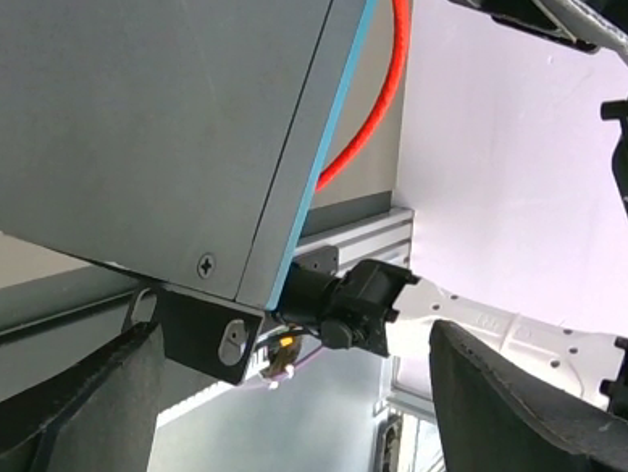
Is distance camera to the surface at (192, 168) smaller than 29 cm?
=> Yes.
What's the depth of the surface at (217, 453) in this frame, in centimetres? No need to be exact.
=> 67 cm.
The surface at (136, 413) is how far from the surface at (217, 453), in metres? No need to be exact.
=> 0.58 m.
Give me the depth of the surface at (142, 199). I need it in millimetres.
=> 113 mm.
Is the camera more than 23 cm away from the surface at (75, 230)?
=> No.
